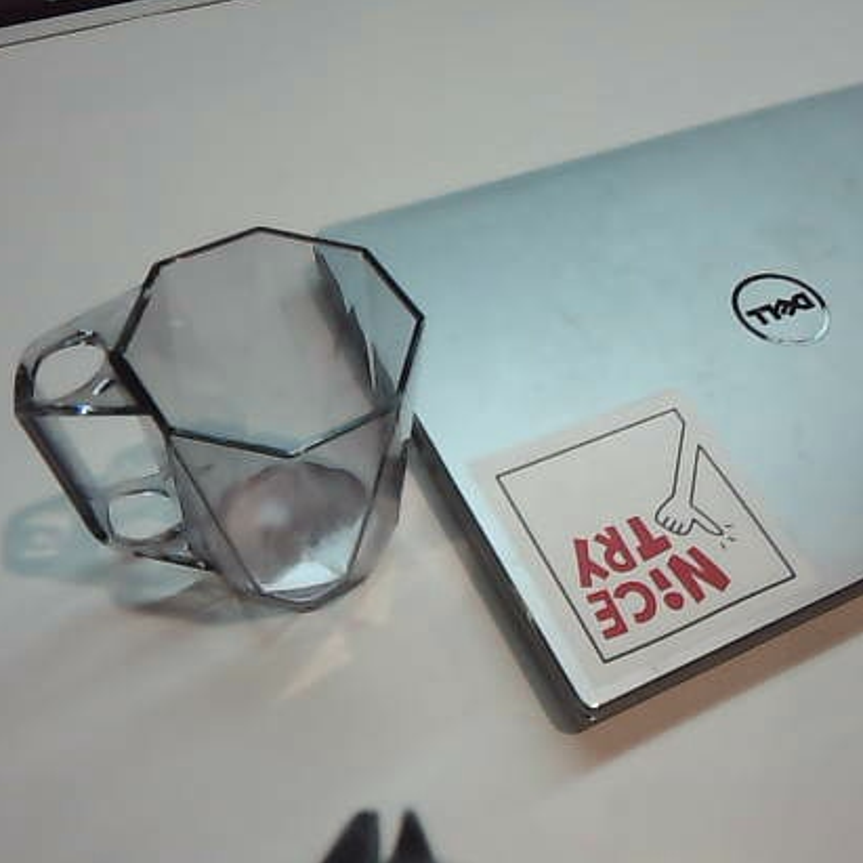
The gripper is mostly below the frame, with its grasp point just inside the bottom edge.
Compared with the jaws, is the small round logo at (777, 307) on the left or the right? Answer in a sentence.
To center on the small round logo at (777, 307), the arm must translate right.

lateral offset of the laptop at (748, 360) from the gripper fingers? Answer in a sentence.
Relative to the jaws, the side-to-side position of the laptop at (748, 360) is 112 mm right.

Determine how far the end effector tips are from the white-and-red sticker at (645, 542). Answer in a sentence.
The gap between the jaw tips and the white-and-red sticker at (645, 542) is about 238 mm.

Find the left/right offset of the cup at (248, 479) relative to the tips of the gripper. Answer in a sentence.
To line the gripper up with the cup at (248, 479), it needs to move 52 mm left.

Along the tool's pointing axis, how far past the tip is the small round logo at (777, 307)? Answer in a sentence.
The forward offset of the small round logo at (777, 307) from the gripper's fingertips along the approach axis is 312 mm.

Would the gripper still be short of the laptop at (748, 360) after advancing 200 mm in the direction it points? Yes or no?
yes

